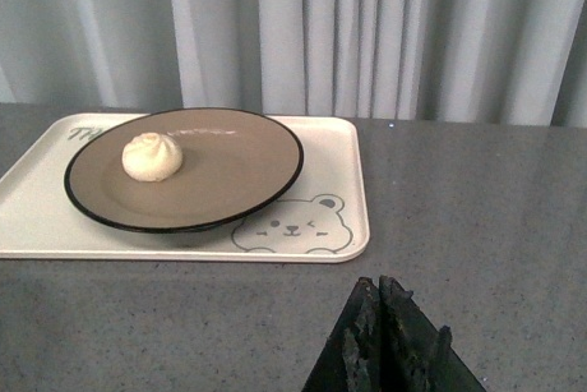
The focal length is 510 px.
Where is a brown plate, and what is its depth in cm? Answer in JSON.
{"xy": [241, 155], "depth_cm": 55.2}
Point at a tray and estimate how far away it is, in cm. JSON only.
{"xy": [26, 218], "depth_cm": 48.8}
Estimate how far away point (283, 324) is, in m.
0.38
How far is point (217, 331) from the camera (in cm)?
37.7
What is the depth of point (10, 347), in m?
0.36
